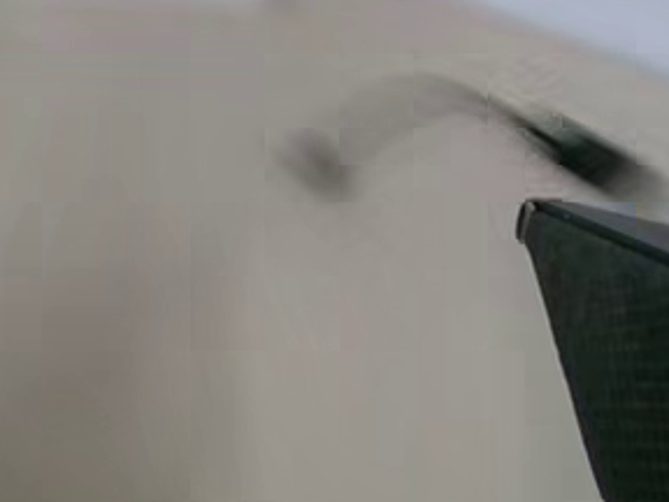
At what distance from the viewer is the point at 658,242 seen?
0.085 meters

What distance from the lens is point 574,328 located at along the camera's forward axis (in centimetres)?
10.1

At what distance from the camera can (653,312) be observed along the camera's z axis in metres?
0.084

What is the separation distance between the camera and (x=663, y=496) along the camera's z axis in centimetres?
8.4

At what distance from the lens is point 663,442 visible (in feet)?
0.274

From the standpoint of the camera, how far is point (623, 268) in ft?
0.293
